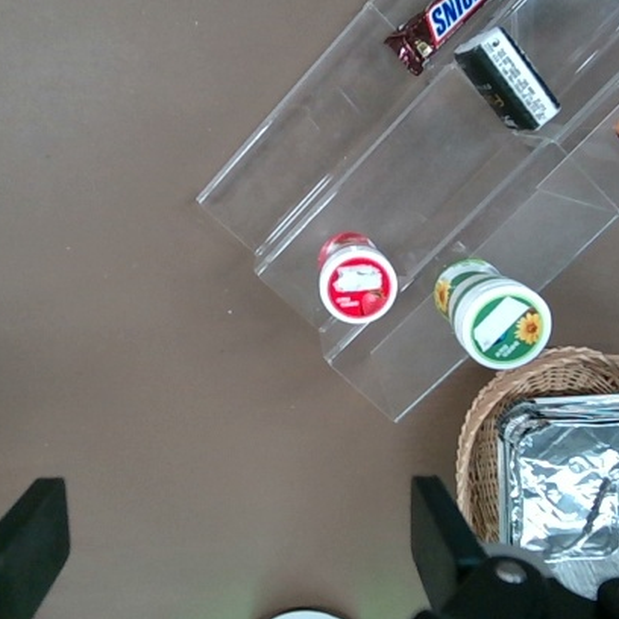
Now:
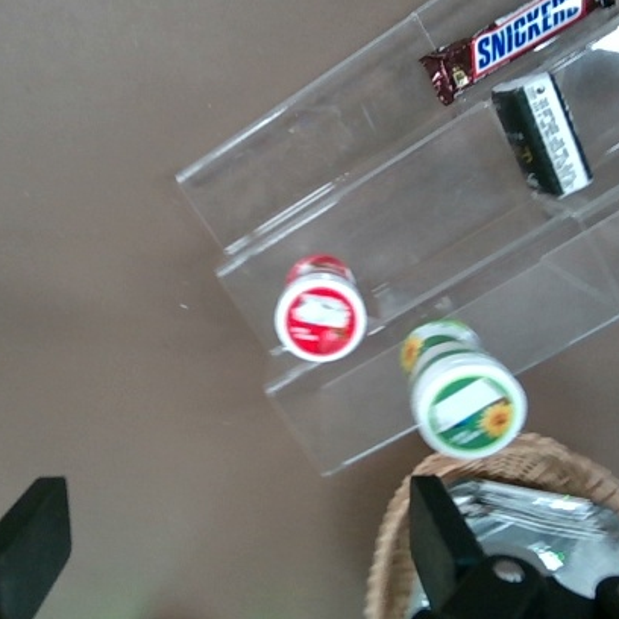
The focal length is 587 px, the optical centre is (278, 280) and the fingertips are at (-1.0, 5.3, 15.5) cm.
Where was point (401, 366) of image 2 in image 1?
[438, 308]
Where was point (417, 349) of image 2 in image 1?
[447, 290]
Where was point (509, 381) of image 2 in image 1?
[531, 294]
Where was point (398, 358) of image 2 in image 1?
[433, 303]
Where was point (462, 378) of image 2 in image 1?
[491, 301]
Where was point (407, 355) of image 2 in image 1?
[440, 298]
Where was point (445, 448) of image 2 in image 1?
[493, 362]
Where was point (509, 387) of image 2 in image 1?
[532, 299]
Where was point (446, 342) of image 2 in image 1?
[470, 276]
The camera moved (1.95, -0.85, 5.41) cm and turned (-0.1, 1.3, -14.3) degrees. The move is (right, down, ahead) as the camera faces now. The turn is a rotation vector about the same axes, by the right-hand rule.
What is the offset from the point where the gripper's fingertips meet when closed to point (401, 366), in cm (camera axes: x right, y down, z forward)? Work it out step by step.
In image 1: (438, 308)
Lens distortion: small
With the camera's turn undone = (438, 308) rotated by (0.1, -1.3, 14.3) degrees = (412, 344)
Shift in y = 344 - 366 = -22 px
Pixels from centre = 344 - 280 = 64 px
Depth = (focal length * move down - pixels from centre * move ahead) / shift = (587 * (-0.85) - 64 * 5.41) / (-22) = (-498.95 - 346.24) / (-22) = -845.19 / (-22) = 38.4 cm
Right of the camera = (x - centre x) * depth / focal length = (401 - 278) * 38.4 / 587 = 8.0 cm
Down from the camera = (y - centre y) * depth / focal length = (366 - 280) * 38.4 / 587 = 5.6 cm
Offset = (right, down, depth) - fingertips = (8.0, 5.6, 38.4) - (-1.0, 5.3, 15.5) = (9.0, 0.3, 22.9) cm
If I closed now, would that point be between the fingertips? no
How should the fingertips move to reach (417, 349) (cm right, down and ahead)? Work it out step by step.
In image 1: (447, 290)
Lens distortion: small
With the camera's turn undone = (447, 290) rotated by (0.1, -1.3, 14.3) degrees = (425, 328)
Shift in y = 328 - 349 = -21 px
Pixels from centre = 328 - 280 = 48 px
Depth = (focal length * move down - pixels from centre * move ahead) / shift = (587 * (-0.85) - 48 * 5.41) / (-21) = (-498.95 - 259.68) / (-21) = -758.63 / (-21) = 36.1 cm
Right of the camera = (x - centre x) * depth / focal length = (417 - 278) * 36.1 / 587 = 8.5 cm
Down from the camera = (y - centre y) * depth / focal length = (349 - 280) * 36.1 / 587 = 4.2 cm
Offset = (right, down, depth) - fingertips = (8.5, 4.2, 36.1) - (-1.0, 5.3, 15.5) = (9.5, -1.1, 20.6) cm
If I closed now, would that point be between the fingertips? no
